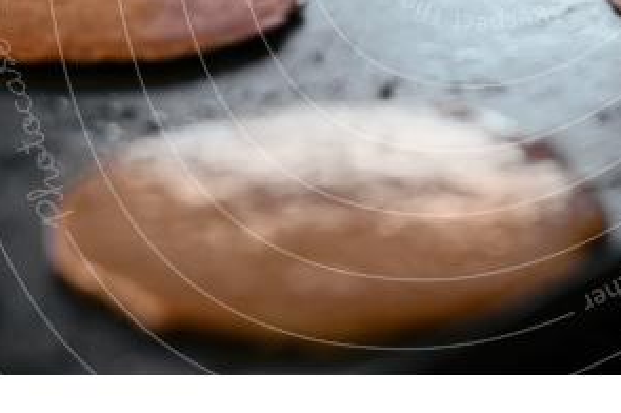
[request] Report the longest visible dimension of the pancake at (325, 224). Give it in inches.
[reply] 4.6
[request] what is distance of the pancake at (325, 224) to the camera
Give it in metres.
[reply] 0.610
